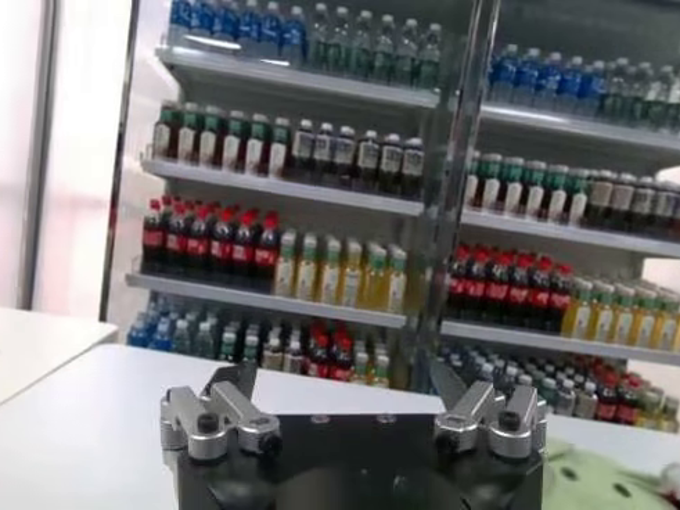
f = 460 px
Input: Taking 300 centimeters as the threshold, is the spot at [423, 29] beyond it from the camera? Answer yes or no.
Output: No.
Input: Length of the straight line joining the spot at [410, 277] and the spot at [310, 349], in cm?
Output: Approx. 39.9 centimeters.
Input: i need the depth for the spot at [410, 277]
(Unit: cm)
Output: Approx. 149.2 centimeters.
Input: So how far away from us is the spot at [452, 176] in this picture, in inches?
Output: Approx. 53.2 inches.
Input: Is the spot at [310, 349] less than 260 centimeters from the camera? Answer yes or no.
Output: Yes.
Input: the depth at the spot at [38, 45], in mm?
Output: Approx. 1918 millimeters.
